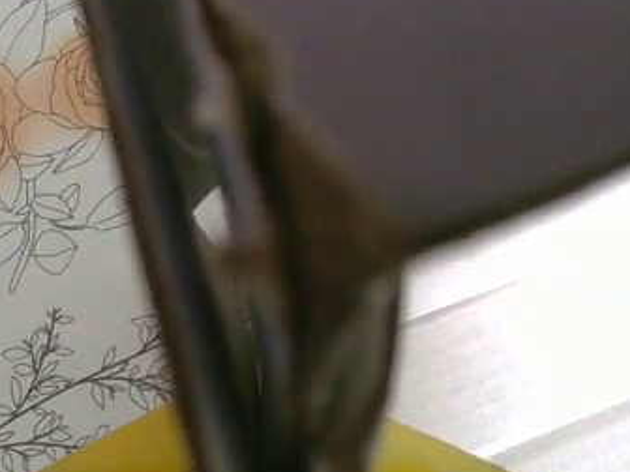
### Pixel (40, 353) — depth? Report lengths in inches.
5.8 in

### So is pixel (494, 268) further from the camera than 10 in, would you say?
no

### What is the Euclidean distance between pixel (494, 268) and pixel (561, 379)? Report lengths in inches.
1.0 in

### what depth is pixel (608, 388) at
Report lengths in inches.
6.2 in

### Depth of pixel (105, 386) from the viewer? Report lengths in inches.
5.8 in

### Could you tell me how far apart pixel (0, 94) and pixel (40, 353) really are? Report lengths in inches.
2.3 in

